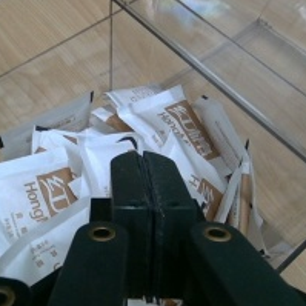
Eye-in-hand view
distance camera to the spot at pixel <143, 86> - 8.6 in
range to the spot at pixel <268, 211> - 9.6 in
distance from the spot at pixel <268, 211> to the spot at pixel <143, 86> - 4.8 in
